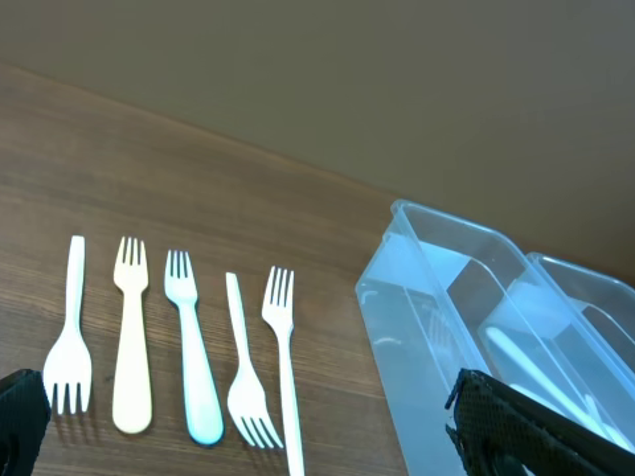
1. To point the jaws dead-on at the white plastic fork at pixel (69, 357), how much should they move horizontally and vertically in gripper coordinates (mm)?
The sideways and vertical offset from the gripper's axis to the white plastic fork at pixel (69, 357) is 111 mm to the left and 106 mm down.
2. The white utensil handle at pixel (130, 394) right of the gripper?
no
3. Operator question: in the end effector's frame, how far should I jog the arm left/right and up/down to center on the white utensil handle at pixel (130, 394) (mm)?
Aligning the claw with the white utensil handle at pixel (130, 394) in the tool frame takes 73 mm to the left and 123 mm down.
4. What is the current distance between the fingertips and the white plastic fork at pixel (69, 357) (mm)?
The white plastic fork at pixel (69, 357) is 201 mm away.
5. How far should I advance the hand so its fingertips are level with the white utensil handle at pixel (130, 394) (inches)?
Approximately 4.6 in.
